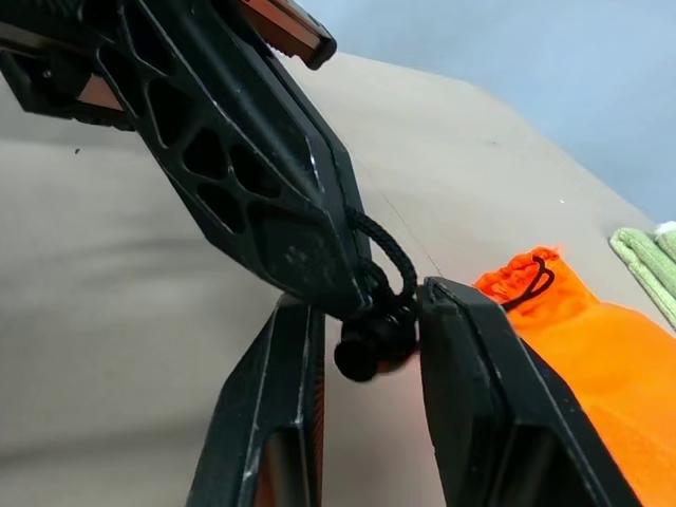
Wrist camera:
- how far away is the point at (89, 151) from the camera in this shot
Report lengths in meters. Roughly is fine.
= 0.24
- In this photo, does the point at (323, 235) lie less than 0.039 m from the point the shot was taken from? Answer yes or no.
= no
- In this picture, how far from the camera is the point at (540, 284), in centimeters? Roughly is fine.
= 20
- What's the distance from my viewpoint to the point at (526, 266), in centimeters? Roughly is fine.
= 20
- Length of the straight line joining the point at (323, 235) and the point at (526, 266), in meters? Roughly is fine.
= 0.16
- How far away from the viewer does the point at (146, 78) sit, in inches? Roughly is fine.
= 3
